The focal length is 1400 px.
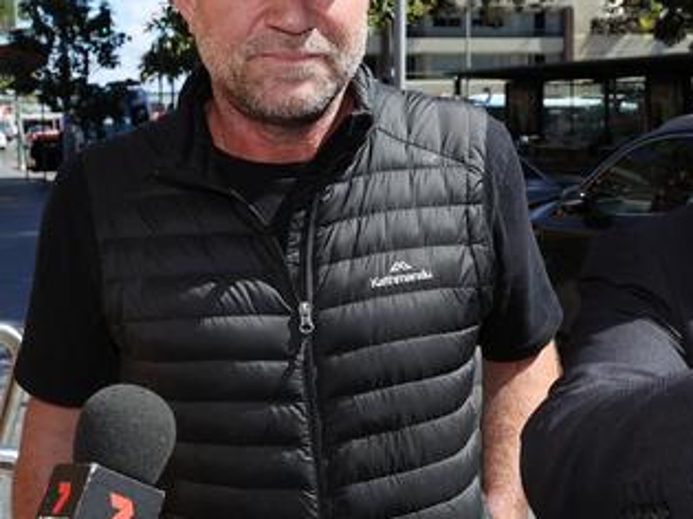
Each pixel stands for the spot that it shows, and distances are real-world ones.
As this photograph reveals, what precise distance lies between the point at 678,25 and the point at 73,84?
12714 millimetres

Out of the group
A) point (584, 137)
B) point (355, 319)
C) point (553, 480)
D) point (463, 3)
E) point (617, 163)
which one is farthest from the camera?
point (463, 3)

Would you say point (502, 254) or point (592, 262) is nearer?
point (592, 262)

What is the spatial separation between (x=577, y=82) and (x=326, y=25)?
71.0 feet

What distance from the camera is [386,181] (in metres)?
2.34

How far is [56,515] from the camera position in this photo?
4.79 feet

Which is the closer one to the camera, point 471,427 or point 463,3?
point 471,427

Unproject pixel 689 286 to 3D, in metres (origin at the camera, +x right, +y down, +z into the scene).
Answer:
(0.43, 0.03, 1.73)

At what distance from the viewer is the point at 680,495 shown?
135cm

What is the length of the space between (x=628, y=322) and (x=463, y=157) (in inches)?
28.9

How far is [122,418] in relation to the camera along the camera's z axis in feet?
5.23

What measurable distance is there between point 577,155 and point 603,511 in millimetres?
22140

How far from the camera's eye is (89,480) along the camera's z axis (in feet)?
4.81

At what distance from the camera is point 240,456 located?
2.19 meters

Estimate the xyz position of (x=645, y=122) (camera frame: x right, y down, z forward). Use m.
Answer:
(4.54, -2.09, 21.04)

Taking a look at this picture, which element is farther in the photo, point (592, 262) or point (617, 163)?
point (617, 163)

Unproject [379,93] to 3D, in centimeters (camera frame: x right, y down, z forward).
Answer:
(6, -29, 247)

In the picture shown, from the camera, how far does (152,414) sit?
1606 mm

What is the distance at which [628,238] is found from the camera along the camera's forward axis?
182 centimetres

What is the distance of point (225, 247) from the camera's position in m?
2.26

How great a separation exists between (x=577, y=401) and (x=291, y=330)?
74 centimetres

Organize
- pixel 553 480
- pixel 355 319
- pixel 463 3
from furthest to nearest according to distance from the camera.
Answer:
pixel 463 3 → pixel 355 319 → pixel 553 480

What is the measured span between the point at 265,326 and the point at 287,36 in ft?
1.56
